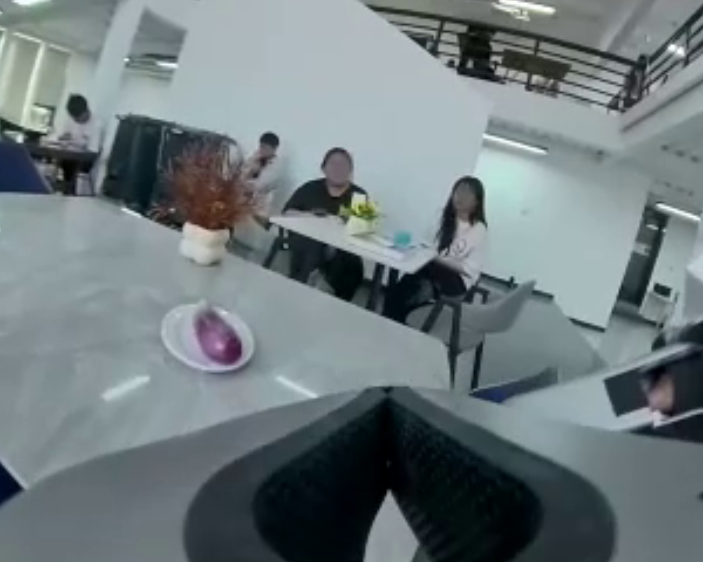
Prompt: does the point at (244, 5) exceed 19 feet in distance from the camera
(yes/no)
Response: no

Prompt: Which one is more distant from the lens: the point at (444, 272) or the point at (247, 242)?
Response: the point at (444, 272)

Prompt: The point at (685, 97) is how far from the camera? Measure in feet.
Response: Somewhere near 7.0 feet.

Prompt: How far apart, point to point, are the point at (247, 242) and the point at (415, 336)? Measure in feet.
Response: Roughly 4.5 feet in a straight line.

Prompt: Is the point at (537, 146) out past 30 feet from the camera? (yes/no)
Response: no

